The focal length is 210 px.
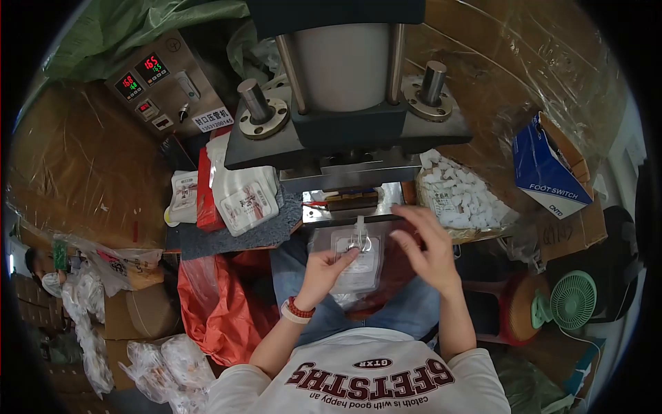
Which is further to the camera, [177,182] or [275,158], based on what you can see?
[177,182]

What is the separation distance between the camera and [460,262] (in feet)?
3.28

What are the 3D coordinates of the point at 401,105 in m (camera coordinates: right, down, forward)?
(0.058, -0.087, 0.147)

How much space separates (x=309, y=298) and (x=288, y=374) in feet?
0.45

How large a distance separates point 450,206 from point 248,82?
427 millimetres

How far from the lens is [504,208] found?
32.7 centimetres

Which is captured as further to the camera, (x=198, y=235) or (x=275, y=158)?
(x=198, y=235)

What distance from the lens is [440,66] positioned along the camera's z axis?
0.14 meters

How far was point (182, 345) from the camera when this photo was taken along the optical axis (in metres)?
0.59

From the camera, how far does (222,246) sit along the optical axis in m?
0.46

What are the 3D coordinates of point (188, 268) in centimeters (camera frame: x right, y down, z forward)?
(-51.9, 20.2, 64.0)

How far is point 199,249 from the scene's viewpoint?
0.46m

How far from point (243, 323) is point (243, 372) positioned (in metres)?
0.33

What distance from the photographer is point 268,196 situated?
45.5 centimetres

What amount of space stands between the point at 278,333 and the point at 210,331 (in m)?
0.32

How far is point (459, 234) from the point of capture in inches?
13.99

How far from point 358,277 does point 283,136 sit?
10.98 inches

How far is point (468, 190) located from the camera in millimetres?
392

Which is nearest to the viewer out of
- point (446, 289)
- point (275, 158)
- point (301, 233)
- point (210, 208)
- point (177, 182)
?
point (275, 158)

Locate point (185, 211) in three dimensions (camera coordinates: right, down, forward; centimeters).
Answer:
(-36.6, -0.6, 45.3)

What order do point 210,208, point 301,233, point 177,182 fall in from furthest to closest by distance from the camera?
point 301,233 → point 177,182 → point 210,208

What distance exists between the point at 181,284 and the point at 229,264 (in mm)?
263
